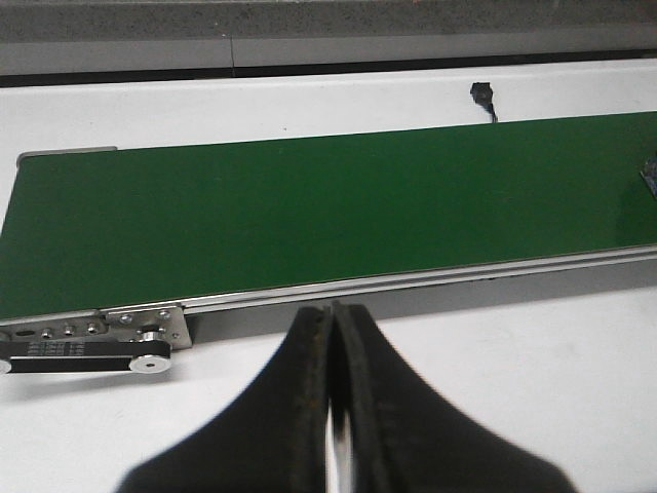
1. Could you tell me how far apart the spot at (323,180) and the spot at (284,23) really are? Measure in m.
They're about 0.226 m apart.
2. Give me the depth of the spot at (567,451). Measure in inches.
It's about 14.4 in away.
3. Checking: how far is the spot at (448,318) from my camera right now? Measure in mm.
About 424 mm from the camera.
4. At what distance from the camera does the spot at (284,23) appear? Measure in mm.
The spot at (284,23) sits about 546 mm away.
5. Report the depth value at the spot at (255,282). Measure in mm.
I'd say 355 mm.
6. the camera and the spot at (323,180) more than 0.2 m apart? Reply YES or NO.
YES.
